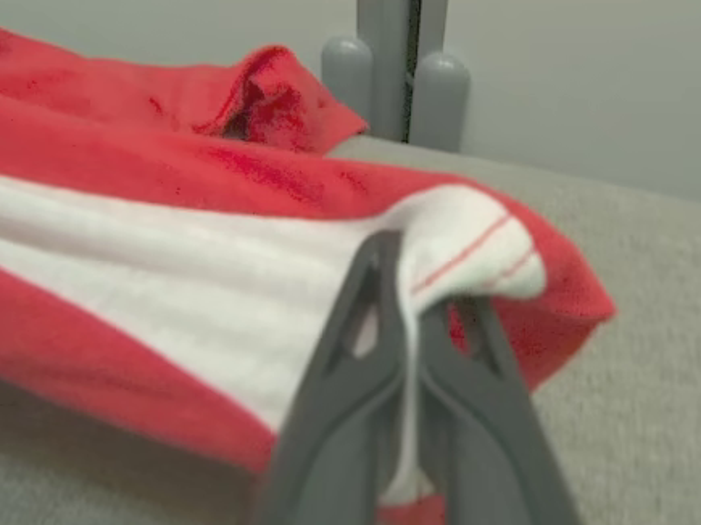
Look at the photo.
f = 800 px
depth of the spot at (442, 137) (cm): 58
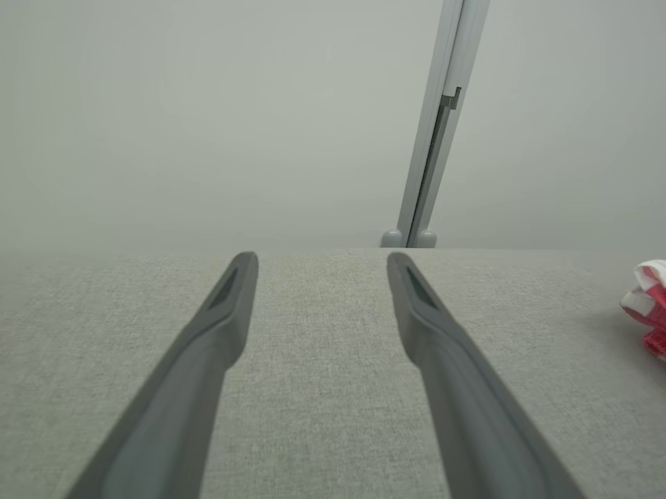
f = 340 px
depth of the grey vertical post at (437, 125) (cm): 59
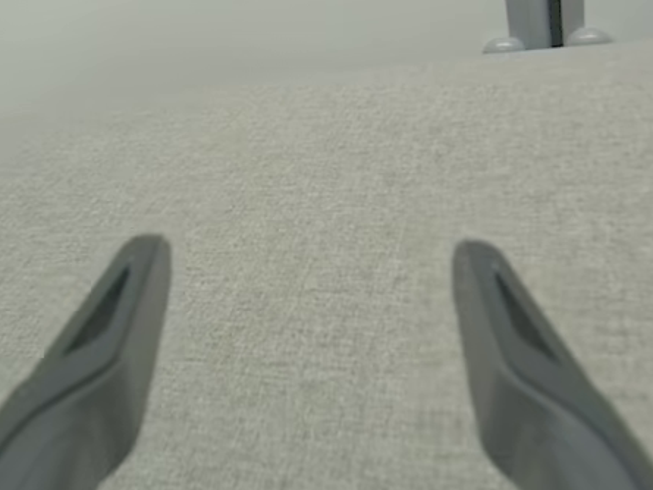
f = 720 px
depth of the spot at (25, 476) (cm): 7
